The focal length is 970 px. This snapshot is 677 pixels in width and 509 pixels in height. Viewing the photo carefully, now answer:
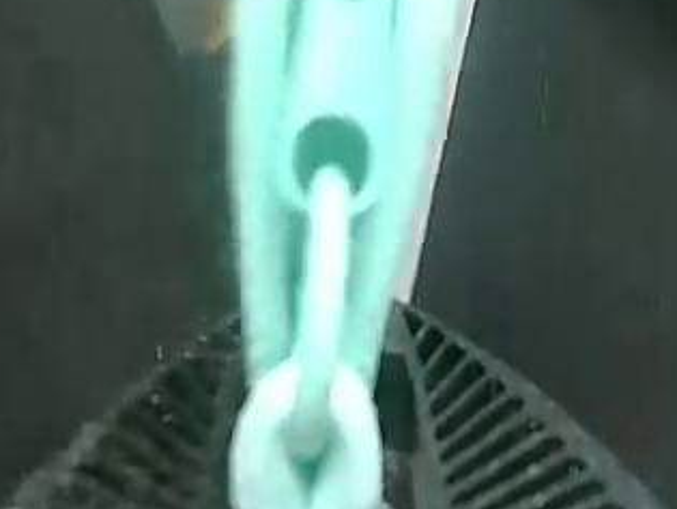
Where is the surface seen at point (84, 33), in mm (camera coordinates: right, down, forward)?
(-87, -77, 340)

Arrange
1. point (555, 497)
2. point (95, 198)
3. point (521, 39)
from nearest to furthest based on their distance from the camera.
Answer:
point (555, 497), point (95, 198), point (521, 39)

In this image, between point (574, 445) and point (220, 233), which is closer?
point (574, 445)

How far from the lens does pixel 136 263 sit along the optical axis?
30.8cm

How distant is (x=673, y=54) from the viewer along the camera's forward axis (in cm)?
46.6

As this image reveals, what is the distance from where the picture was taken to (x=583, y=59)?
17.23 inches

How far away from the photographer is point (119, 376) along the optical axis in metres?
0.29

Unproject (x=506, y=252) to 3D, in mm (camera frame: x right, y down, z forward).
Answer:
(64, -1, 367)

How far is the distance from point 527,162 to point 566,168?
0.061ft

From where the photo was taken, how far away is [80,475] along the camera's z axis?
9.9 cm

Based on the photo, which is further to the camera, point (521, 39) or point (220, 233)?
point (521, 39)

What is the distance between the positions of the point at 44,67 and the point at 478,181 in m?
0.16

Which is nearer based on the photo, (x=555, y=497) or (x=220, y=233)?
(x=555, y=497)

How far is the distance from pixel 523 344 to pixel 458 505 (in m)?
0.26

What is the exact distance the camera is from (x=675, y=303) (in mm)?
389

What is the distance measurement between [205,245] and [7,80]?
0.08 meters

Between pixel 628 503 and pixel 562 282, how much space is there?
28.3 cm

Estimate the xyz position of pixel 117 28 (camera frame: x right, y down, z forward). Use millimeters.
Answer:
(-78, -80, 346)

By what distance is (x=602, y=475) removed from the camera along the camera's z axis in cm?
9.7

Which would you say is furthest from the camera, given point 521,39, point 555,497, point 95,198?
point 521,39

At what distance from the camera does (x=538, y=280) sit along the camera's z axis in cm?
36.7

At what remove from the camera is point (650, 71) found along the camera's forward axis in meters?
0.45

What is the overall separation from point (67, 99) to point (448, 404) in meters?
0.25
